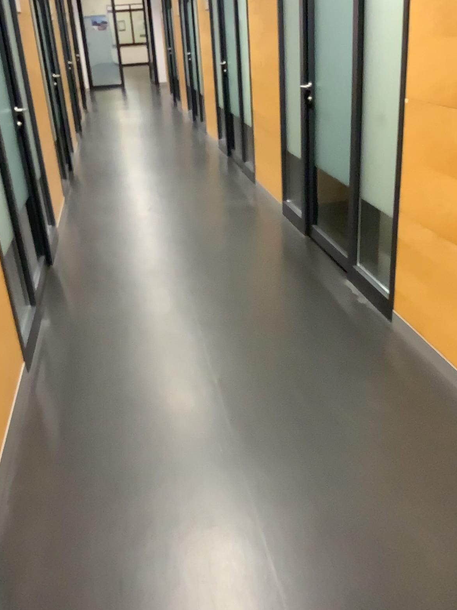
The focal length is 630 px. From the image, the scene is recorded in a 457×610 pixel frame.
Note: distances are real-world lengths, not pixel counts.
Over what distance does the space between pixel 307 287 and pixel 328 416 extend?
52.2 inches

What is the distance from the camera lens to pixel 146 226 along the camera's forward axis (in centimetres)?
500

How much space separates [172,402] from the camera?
264 cm

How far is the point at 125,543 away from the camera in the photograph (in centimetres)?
191

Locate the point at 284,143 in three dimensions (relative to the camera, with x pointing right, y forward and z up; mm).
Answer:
(441, 5004, 1272)

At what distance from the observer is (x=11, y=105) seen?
12.0 ft

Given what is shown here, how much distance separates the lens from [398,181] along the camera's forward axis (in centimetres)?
289

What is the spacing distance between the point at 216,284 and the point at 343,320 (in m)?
0.89

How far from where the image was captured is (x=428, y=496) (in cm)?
201

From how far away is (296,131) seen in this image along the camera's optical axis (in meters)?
4.76

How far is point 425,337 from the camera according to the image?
2.82 meters

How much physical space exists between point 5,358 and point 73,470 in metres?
0.47

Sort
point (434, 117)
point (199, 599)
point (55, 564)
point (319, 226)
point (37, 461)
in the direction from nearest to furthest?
point (199, 599)
point (55, 564)
point (37, 461)
point (434, 117)
point (319, 226)

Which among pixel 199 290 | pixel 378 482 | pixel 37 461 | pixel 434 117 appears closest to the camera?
pixel 378 482

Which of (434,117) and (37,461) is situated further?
(434,117)

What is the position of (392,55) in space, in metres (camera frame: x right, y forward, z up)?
(0.74, 2.85, 1.12)

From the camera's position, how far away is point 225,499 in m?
2.06

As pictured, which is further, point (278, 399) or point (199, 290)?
point (199, 290)

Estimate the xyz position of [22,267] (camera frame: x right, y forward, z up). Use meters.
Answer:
(-1.07, 3.30, 0.20)

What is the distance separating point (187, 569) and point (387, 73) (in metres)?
2.31

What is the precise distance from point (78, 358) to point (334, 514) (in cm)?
157

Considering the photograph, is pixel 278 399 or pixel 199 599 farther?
pixel 278 399

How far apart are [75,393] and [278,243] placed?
212cm
